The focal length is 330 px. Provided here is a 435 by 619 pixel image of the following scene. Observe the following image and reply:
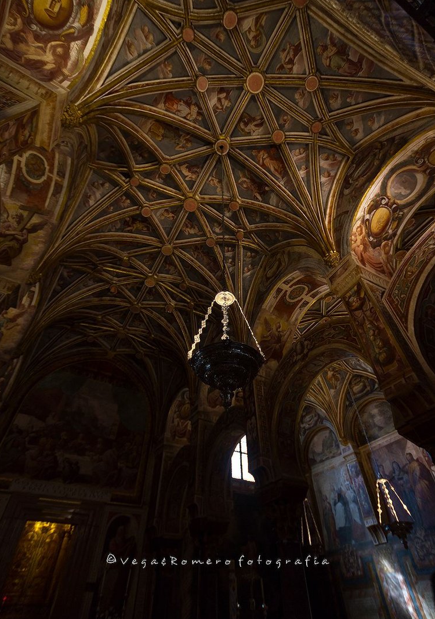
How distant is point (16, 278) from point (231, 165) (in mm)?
6174

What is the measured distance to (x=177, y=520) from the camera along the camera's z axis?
12.1 m

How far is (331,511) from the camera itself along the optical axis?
14536 mm

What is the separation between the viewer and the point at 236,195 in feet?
31.4

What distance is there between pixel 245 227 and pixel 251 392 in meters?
5.03

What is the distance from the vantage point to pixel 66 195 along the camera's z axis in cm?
586

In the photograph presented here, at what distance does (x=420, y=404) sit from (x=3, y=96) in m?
7.49

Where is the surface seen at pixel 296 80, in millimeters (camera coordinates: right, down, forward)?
(1755, -5066, 7247)

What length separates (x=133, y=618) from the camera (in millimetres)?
10279

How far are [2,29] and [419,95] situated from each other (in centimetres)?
683

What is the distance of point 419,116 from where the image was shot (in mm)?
6711

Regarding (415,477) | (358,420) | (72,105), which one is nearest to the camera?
(72,105)

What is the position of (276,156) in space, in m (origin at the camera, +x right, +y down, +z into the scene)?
(1.58, -4.10, 8.79)

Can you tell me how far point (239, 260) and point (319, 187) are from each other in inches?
133

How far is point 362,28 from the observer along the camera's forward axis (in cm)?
528

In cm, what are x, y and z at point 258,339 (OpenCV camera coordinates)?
(128, 92, 1021)

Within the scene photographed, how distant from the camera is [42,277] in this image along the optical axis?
903 centimetres

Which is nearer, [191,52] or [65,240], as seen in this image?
[191,52]

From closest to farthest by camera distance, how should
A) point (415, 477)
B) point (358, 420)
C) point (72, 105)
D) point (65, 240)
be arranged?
point (72, 105)
point (65, 240)
point (415, 477)
point (358, 420)

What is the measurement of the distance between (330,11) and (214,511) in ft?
40.9

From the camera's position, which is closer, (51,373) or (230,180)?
(230,180)

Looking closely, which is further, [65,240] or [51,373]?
[51,373]

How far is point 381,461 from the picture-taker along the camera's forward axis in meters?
13.3
